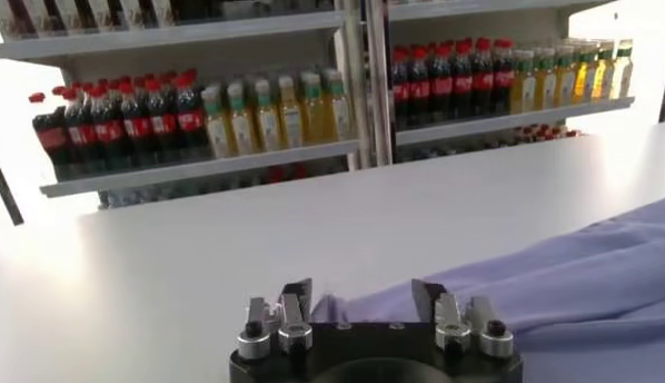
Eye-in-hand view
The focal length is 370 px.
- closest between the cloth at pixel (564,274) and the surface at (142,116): The cloth at pixel (564,274).
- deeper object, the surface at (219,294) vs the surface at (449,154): The surface at (449,154).
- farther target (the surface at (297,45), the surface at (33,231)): The surface at (297,45).
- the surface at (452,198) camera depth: 45.2 cm.
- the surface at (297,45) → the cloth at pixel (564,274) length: 127.0 cm.
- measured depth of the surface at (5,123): 149.8 cm.
